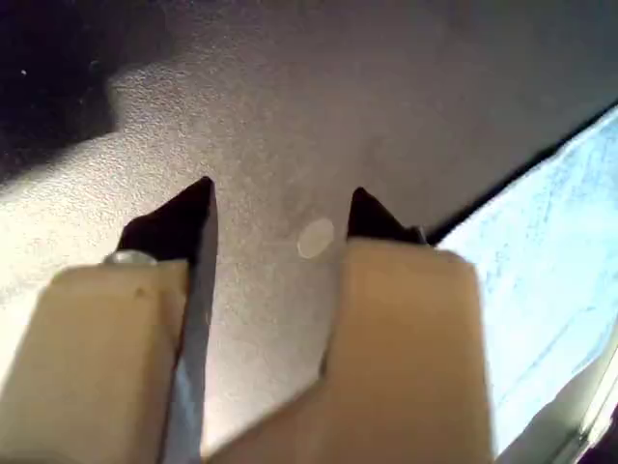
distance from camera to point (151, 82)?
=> 0.174m
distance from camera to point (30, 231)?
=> 0.181m
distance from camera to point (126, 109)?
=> 0.174m
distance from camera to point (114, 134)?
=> 0.177m
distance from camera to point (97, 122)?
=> 0.171m
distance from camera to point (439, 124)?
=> 0.252m
